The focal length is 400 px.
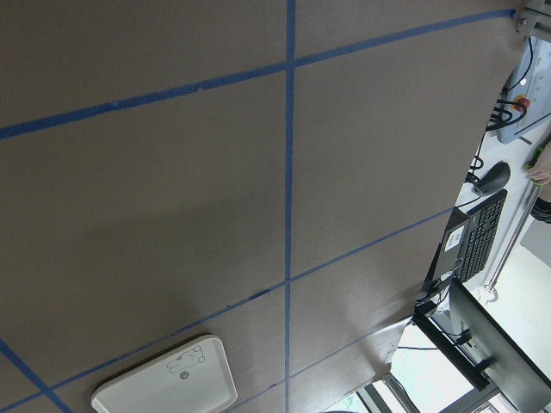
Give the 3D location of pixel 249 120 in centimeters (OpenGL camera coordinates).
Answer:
(-3.0, 9.9, -45.0)

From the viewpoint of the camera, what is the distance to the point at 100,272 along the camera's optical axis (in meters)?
0.487

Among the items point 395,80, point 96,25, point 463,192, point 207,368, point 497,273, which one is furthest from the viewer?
point 497,273

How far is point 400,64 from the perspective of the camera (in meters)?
0.508

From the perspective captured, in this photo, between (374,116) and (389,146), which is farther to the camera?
(389,146)

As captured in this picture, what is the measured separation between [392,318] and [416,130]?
62.9cm

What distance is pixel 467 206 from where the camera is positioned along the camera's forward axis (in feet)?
3.559

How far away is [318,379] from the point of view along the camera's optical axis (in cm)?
109.3

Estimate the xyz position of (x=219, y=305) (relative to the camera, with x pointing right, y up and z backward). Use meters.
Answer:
(-0.092, -0.159, -0.650)

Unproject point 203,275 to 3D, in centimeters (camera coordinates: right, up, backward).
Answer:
(-10.5, -9.9, -58.3)

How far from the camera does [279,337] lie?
82.2cm

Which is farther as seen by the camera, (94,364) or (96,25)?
(94,364)

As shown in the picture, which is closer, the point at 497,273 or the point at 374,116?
the point at 374,116

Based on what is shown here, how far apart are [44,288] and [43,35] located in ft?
0.942

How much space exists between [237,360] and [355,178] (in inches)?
17.61

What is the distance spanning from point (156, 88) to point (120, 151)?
0.244ft

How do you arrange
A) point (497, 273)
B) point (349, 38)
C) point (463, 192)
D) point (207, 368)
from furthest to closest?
1. point (497, 273)
2. point (463, 192)
3. point (207, 368)
4. point (349, 38)

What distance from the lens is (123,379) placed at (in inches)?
25.26

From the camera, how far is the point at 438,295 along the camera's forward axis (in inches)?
52.21

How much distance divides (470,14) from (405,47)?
0.103m

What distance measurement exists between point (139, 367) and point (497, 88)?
733 mm

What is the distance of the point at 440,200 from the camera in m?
0.785

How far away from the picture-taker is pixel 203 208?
1.645 feet
